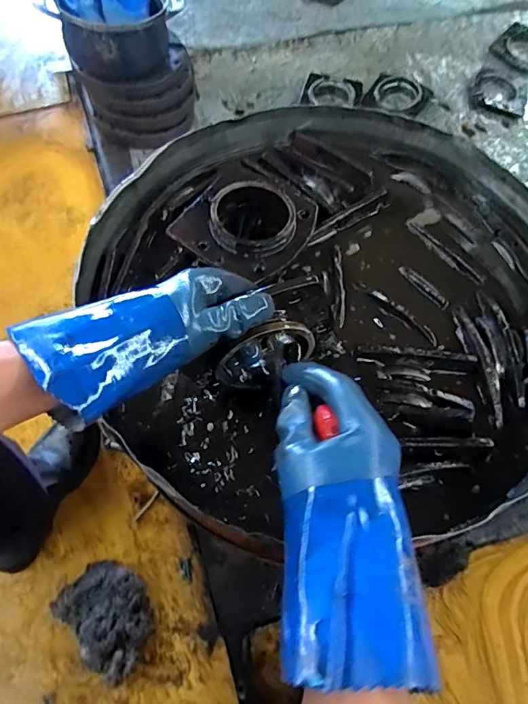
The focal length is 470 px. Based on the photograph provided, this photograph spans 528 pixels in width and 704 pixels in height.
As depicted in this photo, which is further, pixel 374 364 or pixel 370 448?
pixel 374 364

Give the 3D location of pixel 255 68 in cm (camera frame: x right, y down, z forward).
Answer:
(-2.4, -79.0, 131.8)

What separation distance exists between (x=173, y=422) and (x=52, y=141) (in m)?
1.05

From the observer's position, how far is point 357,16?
1471 mm

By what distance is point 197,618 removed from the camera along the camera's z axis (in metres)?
0.76

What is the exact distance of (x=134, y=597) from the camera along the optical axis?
0.75 m

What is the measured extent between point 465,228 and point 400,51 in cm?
92.8

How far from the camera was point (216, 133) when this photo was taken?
668 mm

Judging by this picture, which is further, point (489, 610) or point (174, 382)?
point (489, 610)

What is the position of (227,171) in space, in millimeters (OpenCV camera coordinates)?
(-51, -249, 655)

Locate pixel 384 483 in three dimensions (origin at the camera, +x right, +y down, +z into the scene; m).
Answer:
(0.077, 0.084, 0.305)

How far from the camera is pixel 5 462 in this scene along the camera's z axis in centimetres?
58.5

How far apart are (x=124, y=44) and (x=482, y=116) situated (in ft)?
2.91

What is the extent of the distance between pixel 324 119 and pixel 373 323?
1.077 feet

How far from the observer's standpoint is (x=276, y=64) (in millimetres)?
1322

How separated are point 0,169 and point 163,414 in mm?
1026

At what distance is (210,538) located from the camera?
618 millimetres

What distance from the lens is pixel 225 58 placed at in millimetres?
1311

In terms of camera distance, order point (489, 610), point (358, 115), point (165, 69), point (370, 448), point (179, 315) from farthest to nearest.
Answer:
1. point (165, 69)
2. point (489, 610)
3. point (358, 115)
4. point (179, 315)
5. point (370, 448)

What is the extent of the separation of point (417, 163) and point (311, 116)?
16.8 cm

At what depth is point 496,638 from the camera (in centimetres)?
75.2

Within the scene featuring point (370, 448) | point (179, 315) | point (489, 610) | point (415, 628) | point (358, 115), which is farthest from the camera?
point (489, 610)

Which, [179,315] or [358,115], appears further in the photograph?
[358,115]
